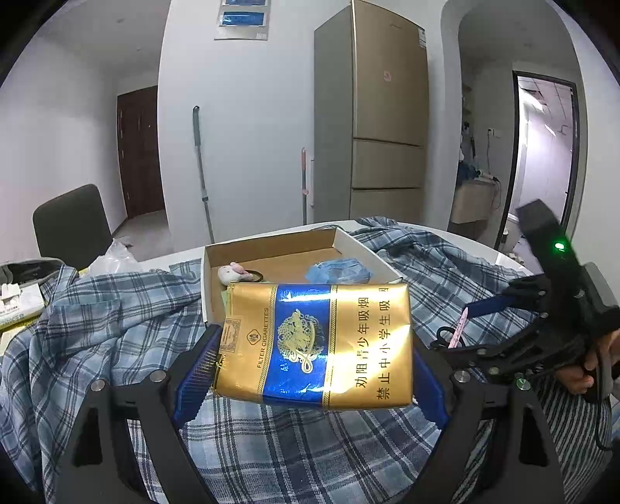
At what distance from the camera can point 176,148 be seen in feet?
3.531

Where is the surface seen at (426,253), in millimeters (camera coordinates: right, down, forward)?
(202, -14, 377)

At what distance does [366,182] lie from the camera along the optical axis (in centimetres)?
111.1

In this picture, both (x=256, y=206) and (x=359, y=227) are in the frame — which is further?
(x=256, y=206)

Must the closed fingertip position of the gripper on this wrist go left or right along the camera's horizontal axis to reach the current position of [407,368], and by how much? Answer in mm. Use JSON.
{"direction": "right", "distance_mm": 40}

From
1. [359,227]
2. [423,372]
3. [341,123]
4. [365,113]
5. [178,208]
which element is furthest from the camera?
[178,208]

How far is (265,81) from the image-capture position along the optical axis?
109.5cm

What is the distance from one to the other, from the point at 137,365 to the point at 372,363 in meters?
0.241

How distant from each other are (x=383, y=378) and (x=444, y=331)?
0.729 ft

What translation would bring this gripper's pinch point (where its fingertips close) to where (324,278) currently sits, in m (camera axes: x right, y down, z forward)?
(0.018, -0.016, 0.147)

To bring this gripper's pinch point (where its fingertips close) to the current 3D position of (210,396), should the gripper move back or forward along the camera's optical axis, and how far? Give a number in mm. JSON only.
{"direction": "forward", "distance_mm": 48}

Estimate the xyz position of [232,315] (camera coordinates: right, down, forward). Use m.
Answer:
(-0.036, 0.026, 0.106)

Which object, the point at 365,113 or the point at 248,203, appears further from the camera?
the point at 248,203

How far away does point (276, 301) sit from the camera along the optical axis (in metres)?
0.106

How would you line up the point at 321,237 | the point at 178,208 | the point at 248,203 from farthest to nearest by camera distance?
the point at 248,203 > the point at 178,208 > the point at 321,237

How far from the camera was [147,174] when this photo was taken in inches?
117.42

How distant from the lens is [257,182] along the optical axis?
136.8 centimetres

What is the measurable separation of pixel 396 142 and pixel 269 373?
1269 mm

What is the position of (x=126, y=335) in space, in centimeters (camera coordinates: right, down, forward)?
(-22.1, 8.9, 21.3)

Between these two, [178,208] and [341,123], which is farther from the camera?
[178,208]

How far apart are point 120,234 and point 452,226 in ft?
13.259

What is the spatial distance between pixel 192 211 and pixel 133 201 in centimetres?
293.0

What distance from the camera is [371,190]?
114.1 centimetres

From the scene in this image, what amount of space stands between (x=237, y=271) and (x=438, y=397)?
11.73 inches

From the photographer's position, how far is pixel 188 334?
0.249 m

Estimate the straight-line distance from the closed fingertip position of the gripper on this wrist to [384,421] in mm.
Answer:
121

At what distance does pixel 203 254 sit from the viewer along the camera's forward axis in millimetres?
324
